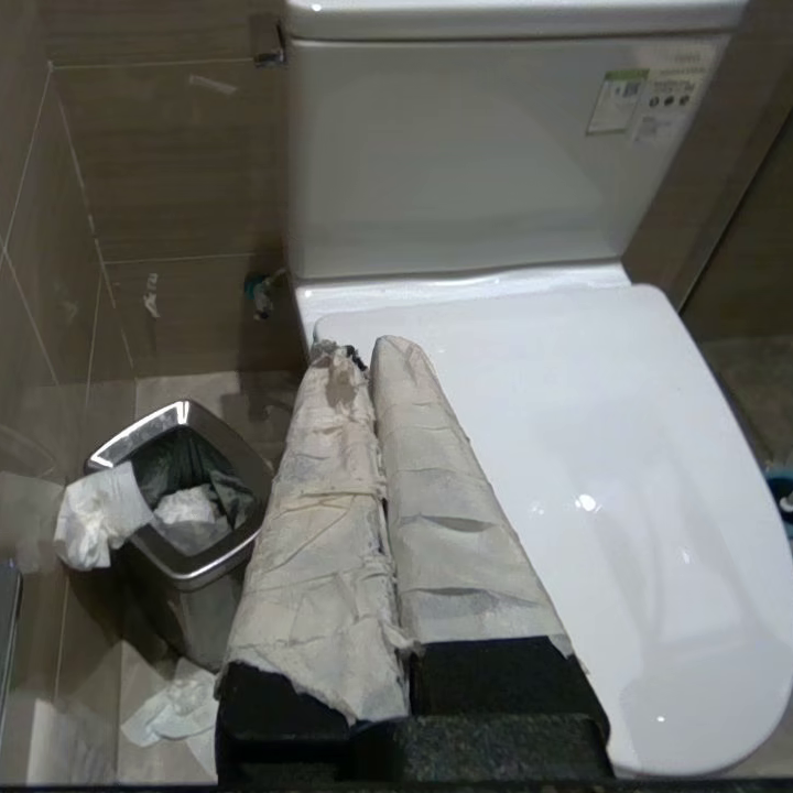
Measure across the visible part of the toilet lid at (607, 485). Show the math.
Real span ≈ 46.0 cm
Edges: (479, 300), (775, 726)
Apparent span = √((775 − 479)² + (726 − 300)²) = 519 px
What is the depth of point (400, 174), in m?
0.725
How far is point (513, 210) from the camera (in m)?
0.778
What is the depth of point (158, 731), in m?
0.930
